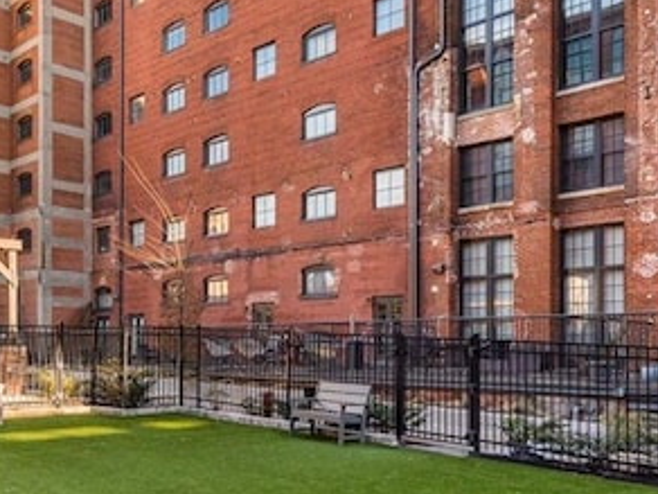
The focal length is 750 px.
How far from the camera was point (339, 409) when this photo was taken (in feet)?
36.8

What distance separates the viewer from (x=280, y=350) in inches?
642

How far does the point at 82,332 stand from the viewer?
53.7 feet

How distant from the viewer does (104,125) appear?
38377 millimetres

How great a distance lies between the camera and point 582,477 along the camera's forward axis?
28.5ft

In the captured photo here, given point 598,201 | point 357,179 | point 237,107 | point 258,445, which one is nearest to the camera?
point 258,445

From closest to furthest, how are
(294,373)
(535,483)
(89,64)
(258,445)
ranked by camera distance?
(535,483), (258,445), (294,373), (89,64)

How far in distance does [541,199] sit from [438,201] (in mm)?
3476

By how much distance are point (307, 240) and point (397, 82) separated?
20.6 feet

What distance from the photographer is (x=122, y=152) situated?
3637 cm

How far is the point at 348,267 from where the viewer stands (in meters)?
25.7

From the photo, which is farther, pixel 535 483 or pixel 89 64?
pixel 89 64

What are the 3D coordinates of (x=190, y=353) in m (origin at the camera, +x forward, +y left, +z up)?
(17.49, 3.25, -2.51)

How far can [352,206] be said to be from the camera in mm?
26040

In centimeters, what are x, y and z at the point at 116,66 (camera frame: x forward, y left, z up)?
(3772, 1034, 863)

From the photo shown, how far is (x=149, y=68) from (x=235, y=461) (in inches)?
1161

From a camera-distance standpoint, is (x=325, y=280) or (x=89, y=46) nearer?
(x=325, y=280)

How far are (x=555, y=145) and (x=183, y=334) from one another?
11947mm

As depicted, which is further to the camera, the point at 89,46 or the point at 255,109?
the point at 89,46

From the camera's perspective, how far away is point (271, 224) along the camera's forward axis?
28949 millimetres

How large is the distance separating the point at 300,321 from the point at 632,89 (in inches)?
522

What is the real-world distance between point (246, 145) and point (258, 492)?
943 inches

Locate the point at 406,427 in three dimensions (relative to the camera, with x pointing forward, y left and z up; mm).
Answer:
(11424, -1209, -2813)
